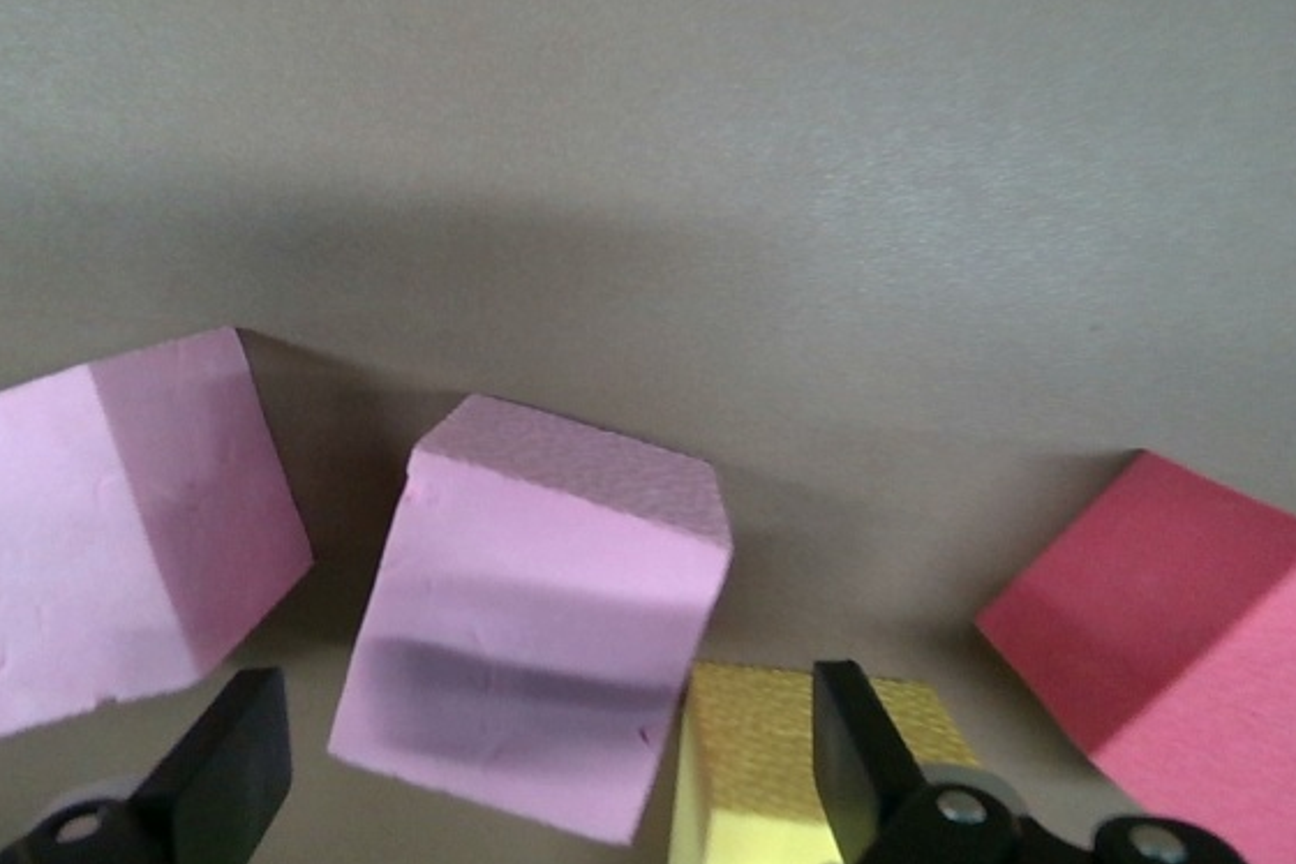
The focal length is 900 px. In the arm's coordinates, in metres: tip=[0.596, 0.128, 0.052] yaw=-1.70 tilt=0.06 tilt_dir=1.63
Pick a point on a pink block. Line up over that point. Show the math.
Pink block: pixel (534, 645)
Going straight down, the gripper lands at: (552, 675)
Gap right in the picture ≈ -0.003 m
Gap up in the picture ≈ 0.007 m
Picture right, in the arm's axes = (cos(yaw), sin(yaw)) = (cos(-1.70), sin(-1.70)) = (-0.129, -0.992)
Picture up, in the arm's axes = (-sin(yaw), cos(yaw)) = (0.992, -0.129)
Move = gap right × picture right + gap up × picture up = -0.003 × (-0.129, -0.992) + 0.007 × (0.992, -0.129) = (0.007, 0.002) m
Target = tip + move = (0.596, 0.128) + (0.007, 0.002) = (0.603, 0.130) m
Distance to move = √(0.007² + 0.002²) = 0.007 m
Lined up to begin with (within 0.02 m)? 0.007 < 0.02, so yes
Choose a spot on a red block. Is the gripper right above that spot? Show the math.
Red block: pixel (1181, 627)
Going straight down, the gripper lands at: (552, 675)
Gap right in the picture ≈ 0.118 m
Gap up in the picture ≈ 0.006 m
Picture right, in the arm's axes = (cos(yaw), sin(yaw)) = (cos(-1.70), sin(-1.70)) = (-0.129, -0.992)
Picture up, in the arm's axes = (-sin(yaw), cos(yaw)) = (0.992, -0.129)
Move = gap right × picture right + gap up × picture up = 0.118 × (-0.129, -0.992) + 0.006 × (0.992, -0.129) = (-0.009, -0.118) m
Target = tip + move = (0.596, 0.128) + (-0.009, -0.118) = (0.587, 0.010) m
Distance to move = √((-0.009)² + (-0.118)²) = 0.118 m
Lined up (within 0.02 m)? 0.118 ≥ 0.02, so no
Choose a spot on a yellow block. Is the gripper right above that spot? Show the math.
Yellow block: pixel (793, 786)
Going straight down, the gripper lands at: (552, 675)
Gap right in the picture ≈ 0.046 m
Gap up in the picture ≈ -0.029 m
Picture right, in the arm's axes = (cos(yaw), sin(yaw)) = (cos(-1.70), sin(-1.70)) = (-0.129, -0.992)
Picture up, in the arm's axes = (-sin(yaw), cos(yaw)) = (0.992, -0.129)
Move = gap right × picture right + gap up × picture up = 0.046 × (-0.129, -0.992) + (-0.029) × (0.992, -0.129) = (-0.035, -0.042) m
Target = tip + move = (0.596, 0.128) + (-0.035, -0.042) = (0.561, 0.086) m
Distance to move = √((-0.035)² + (-0.042)²) = 0.055 m
Lined up (within 0.02 m)? 0.055 ≥ 0.02, so no
